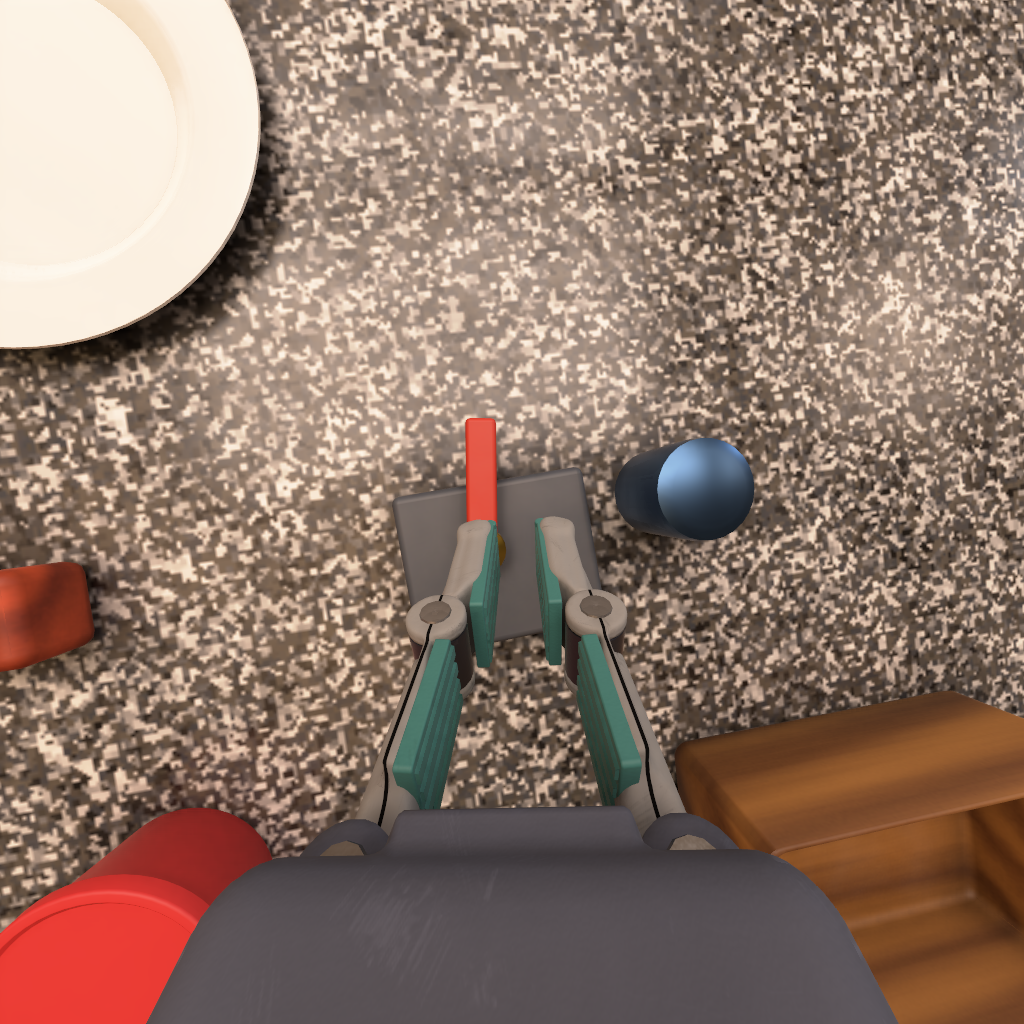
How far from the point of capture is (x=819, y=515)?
0.938 ft

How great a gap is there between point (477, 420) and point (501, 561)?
3.26 inches

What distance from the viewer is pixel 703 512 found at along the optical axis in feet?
0.691

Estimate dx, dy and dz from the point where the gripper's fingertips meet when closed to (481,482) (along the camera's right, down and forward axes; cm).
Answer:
(-1.9, -3.7, 10.0)

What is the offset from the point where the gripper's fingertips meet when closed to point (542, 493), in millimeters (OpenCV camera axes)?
(17, -31, 116)

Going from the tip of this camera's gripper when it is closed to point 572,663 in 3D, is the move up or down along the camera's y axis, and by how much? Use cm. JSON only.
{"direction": "down", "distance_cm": 1.8}

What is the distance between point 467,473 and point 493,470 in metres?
0.015

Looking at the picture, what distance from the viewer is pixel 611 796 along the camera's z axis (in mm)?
75

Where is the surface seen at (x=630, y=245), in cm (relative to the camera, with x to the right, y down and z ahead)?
(7.8, -17.5, 26.8)

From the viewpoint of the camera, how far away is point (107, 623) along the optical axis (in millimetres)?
241

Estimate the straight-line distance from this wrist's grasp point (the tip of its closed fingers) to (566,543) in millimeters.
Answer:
20

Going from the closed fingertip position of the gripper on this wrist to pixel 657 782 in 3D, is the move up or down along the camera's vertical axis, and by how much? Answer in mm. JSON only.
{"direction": "down", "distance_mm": 27}

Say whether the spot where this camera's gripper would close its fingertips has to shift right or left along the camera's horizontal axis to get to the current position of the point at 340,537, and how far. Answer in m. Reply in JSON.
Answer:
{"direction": "left", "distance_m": 0.108}

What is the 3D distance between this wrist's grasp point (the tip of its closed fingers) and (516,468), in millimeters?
137

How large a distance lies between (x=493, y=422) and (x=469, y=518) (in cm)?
5.7

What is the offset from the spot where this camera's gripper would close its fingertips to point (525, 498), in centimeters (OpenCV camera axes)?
(0.7, -2.8, 11.5)

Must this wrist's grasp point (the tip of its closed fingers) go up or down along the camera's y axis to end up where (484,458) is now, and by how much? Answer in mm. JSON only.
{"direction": "up", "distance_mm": 51}

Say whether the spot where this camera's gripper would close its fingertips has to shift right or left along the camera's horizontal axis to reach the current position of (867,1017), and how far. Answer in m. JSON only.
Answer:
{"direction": "right", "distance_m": 0.029}

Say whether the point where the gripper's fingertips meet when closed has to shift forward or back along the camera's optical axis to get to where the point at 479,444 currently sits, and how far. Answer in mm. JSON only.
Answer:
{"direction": "forward", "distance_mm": 100}

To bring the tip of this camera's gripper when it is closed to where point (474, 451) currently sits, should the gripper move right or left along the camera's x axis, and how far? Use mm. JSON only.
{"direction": "left", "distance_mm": 23}
